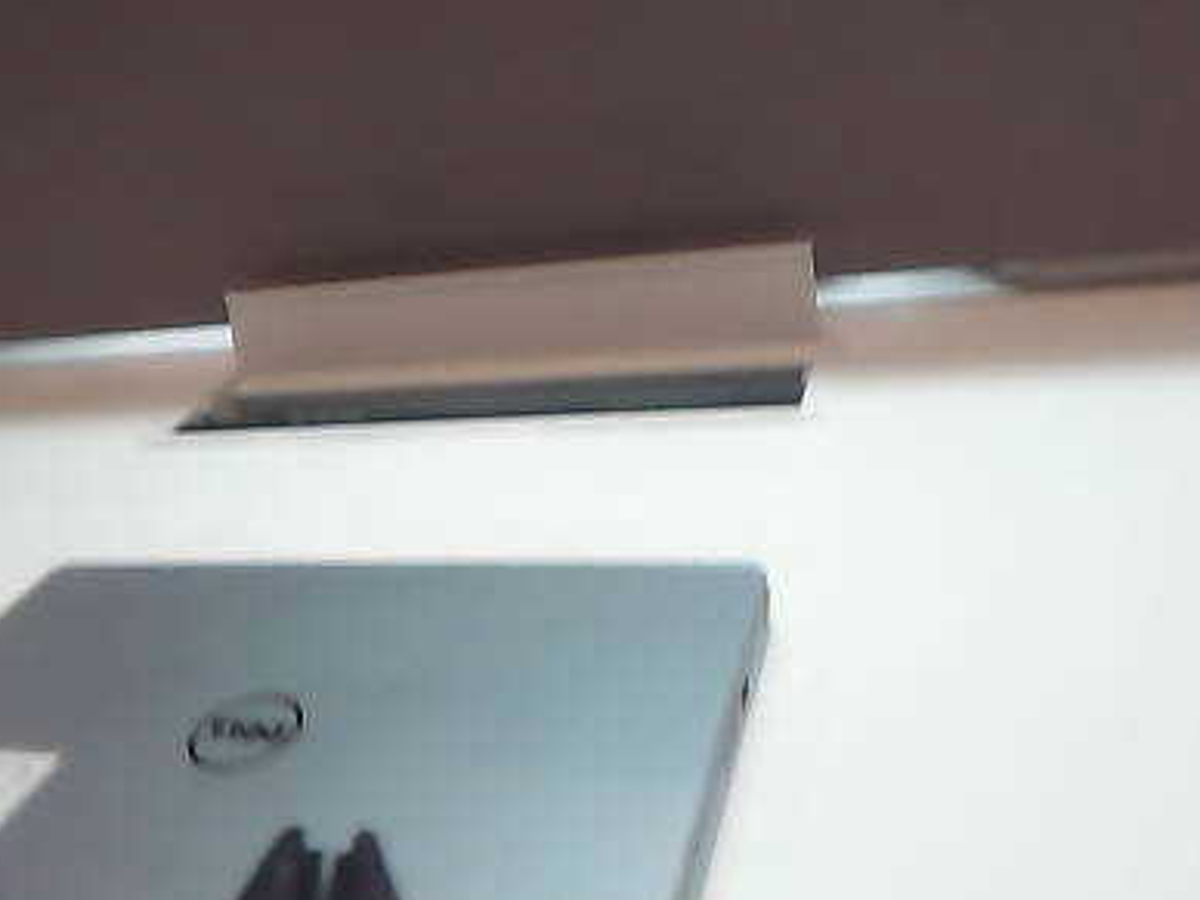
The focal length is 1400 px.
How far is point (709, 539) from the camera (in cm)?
58.5
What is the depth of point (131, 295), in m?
0.96
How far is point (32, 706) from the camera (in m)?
0.53
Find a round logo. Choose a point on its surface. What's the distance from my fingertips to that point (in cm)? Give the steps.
Where the fingertips would meet: at (331, 889), depth ≈ 9.6 cm
Round logo: at (245, 734), depth ≈ 48.1 cm
Ahead = object depth − fingertip depth = 48.1 − 9.6 = 38.5 cm
Right of the fingertips ≈ -6.5 cm
Down from the fingertips ≈ 9.7 cm
Distance = √(ahead² + right² + down²) = √(38.5² + (-6.5)² + 9.7²) = 40.2 cm
